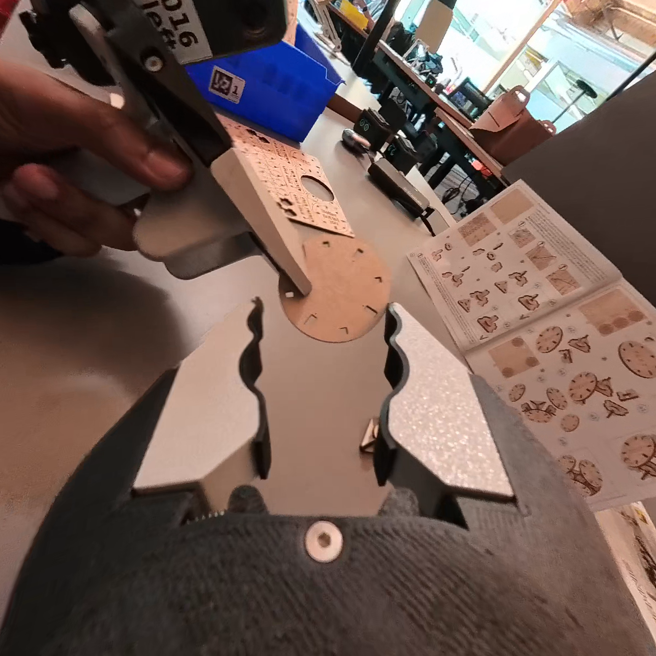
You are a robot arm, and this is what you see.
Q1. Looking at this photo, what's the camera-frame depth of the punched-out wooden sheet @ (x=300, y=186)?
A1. Estimated at 40.3 cm.

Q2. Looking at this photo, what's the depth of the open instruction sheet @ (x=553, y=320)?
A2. Estimated at 33.6 cm.

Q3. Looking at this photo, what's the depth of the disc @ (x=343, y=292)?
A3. Estimated at 14.3 cm.

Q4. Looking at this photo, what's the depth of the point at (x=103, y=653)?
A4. Estimated at 3.9 cm.

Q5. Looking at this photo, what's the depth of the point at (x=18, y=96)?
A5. Estimated at 11.5 cm.

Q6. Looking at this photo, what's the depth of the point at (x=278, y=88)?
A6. Estimated at 41.3 cm.

